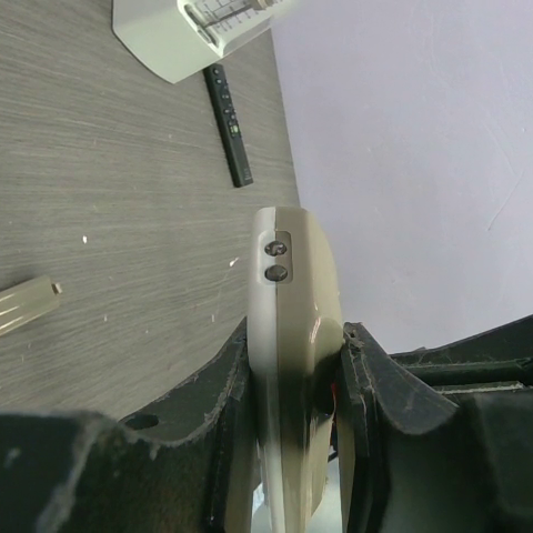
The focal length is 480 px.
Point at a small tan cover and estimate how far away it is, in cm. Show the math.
Position in the image: (10, 308)
Edges: (6, 289), (21, 324)
Span in the image = √((21 − 6)² + (324 − 289)²) = 38 px
Actual span ≈ 2.4 cm
Depth = focal length × actual span / span in the image = 480 × 2.4 / 38 = 30.3 cm
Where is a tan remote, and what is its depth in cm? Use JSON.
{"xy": [288, 278], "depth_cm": 10.9}
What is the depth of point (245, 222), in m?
0.63
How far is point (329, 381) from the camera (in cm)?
11.5
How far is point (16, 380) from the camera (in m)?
0.29
